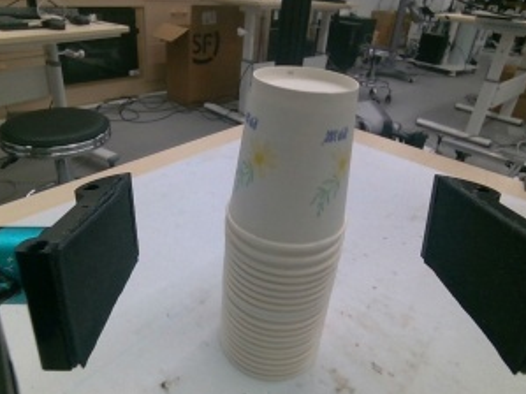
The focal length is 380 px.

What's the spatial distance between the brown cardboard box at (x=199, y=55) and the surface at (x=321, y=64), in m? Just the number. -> 0.84
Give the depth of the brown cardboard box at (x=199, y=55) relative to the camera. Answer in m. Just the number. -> 2.49
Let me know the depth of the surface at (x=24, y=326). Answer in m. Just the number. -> 0.27
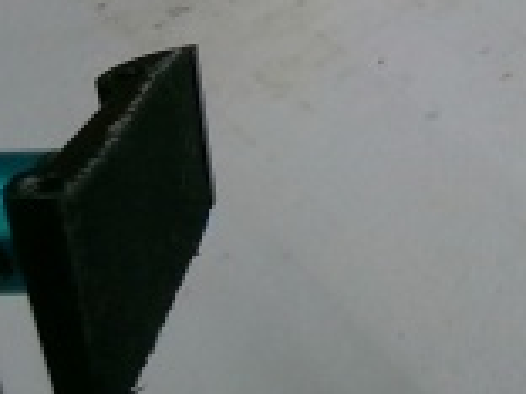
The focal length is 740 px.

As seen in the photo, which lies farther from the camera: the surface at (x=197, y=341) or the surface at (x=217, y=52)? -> surface at (x=217, y=52)
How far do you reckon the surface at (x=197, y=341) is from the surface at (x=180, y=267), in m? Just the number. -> 0.10
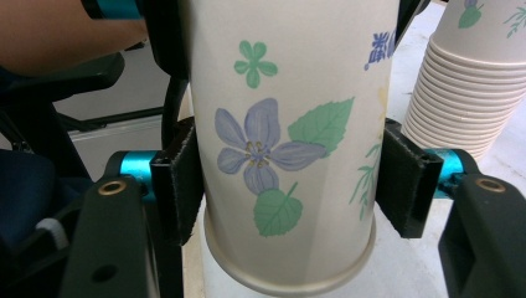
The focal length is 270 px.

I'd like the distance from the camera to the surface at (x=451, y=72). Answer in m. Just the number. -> 0.19
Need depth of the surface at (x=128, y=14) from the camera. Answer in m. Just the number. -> 0.07
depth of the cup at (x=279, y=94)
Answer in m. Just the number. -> 0.06
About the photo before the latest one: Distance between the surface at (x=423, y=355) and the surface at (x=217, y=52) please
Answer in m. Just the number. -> 0.14
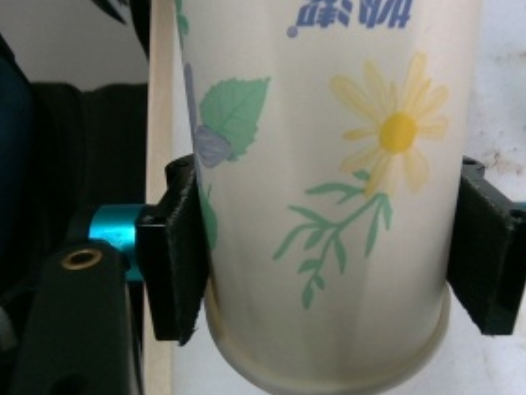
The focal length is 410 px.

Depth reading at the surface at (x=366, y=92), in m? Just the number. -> 0.07
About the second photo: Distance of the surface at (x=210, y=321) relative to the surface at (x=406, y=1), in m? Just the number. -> 0.15
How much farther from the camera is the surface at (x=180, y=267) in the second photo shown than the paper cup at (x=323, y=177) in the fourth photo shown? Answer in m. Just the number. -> 0.03
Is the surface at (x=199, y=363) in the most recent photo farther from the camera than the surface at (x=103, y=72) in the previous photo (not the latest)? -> No
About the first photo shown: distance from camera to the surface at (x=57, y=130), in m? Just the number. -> 1.08
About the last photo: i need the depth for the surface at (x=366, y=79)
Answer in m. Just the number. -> 0.07
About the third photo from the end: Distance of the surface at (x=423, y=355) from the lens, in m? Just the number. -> 0.19
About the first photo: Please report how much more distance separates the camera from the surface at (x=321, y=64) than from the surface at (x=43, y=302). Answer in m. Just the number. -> 2.60
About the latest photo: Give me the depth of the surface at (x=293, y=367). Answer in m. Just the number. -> 0.09
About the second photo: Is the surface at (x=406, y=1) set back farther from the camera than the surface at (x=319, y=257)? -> Yes
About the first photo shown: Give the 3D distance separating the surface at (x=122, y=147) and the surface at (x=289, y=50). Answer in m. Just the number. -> 1.09
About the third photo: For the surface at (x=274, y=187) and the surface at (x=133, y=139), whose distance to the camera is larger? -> surface at (x=133, y=139)
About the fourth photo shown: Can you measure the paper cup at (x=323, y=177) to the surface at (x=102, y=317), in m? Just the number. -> 0.04
